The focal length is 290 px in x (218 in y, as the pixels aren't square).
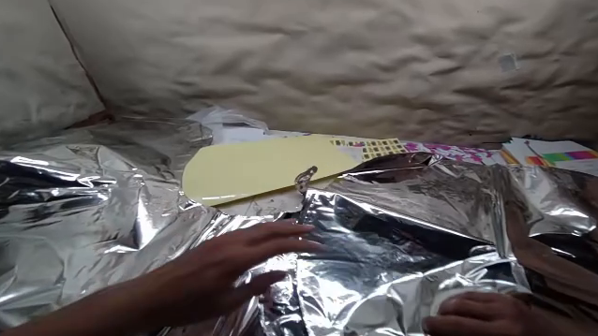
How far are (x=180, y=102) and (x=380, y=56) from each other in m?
0.477

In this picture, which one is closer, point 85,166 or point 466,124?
point 85,166

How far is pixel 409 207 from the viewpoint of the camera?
0.507 meters

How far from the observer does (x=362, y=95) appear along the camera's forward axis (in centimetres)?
59.3

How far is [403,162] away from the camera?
1.942 ft

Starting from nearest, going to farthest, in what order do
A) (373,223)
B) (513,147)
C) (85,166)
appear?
(373,223) < (85,166) < (513,147)

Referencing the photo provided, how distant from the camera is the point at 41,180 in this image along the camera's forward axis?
1.646ft

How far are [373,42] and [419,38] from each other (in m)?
0.084

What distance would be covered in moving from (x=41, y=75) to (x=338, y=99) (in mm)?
558

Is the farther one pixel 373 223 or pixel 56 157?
pixel 56 157

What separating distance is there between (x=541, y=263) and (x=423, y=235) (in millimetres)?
170

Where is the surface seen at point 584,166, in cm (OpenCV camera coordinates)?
(56.9, -0.2, 52.2)

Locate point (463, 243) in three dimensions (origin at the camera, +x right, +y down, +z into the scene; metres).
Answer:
(0.249, 0.149, 0.434)

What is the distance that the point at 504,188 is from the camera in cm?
52.8

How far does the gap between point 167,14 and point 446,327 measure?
2.345 ft

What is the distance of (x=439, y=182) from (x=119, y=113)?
778 millimetres

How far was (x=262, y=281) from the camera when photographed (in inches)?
12.13

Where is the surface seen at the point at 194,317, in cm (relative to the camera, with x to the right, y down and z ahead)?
(-8.6, 16.7, 28.9)

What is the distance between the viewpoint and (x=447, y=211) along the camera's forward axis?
0.499 m

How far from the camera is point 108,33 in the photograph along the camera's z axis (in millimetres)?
591

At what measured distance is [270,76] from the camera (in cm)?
58.8

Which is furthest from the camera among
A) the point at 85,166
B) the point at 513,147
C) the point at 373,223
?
the point at 513,147
